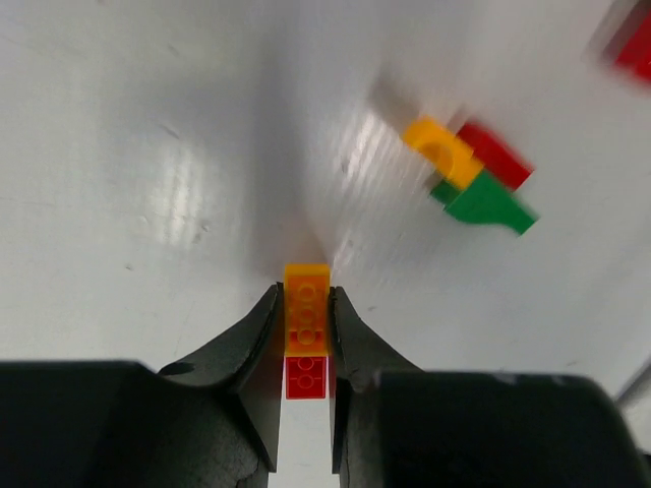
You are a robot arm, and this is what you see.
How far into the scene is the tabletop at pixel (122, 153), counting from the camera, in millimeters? 132 millimeters
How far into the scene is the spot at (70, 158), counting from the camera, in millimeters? 131 millimeters
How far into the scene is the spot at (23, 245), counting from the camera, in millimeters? 144 millimeters
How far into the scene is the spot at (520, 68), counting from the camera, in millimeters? 134 millimeters
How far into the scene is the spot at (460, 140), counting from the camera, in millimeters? 140 millimeters
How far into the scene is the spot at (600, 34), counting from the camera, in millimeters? 132 millimeters
